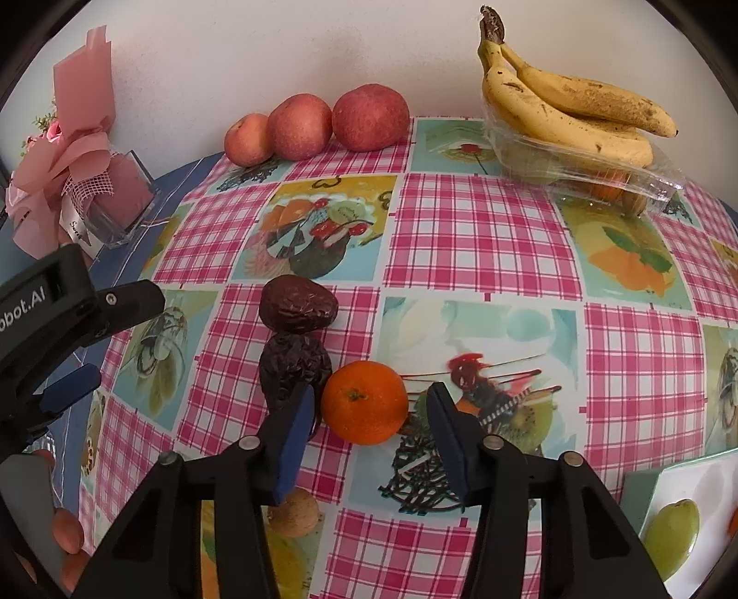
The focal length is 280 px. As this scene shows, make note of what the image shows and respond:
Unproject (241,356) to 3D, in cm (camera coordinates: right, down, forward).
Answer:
(-8.2, 2.6, 17.0)

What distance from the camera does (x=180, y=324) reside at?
19.7 cm

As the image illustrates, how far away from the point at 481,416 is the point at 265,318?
125mm

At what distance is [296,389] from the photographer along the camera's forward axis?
0.107 meters

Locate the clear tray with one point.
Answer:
(600,178)

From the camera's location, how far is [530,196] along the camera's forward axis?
182mm

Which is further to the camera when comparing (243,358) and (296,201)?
(296,201)

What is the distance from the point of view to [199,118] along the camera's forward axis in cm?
31.1

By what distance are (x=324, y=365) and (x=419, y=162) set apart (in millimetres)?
202

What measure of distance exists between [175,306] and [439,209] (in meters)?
0.233

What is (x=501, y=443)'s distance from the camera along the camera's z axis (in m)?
0.072

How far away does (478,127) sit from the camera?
246mm

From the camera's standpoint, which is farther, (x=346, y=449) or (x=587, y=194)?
(x=587, y=194)

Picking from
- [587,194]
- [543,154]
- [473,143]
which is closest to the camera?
[543,154]

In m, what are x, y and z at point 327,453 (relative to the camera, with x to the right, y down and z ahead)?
(-0.021, 0.071, 0.133)

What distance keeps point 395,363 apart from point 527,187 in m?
0.180

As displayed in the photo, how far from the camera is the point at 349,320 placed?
0.535 ft

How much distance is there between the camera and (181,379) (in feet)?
0.566
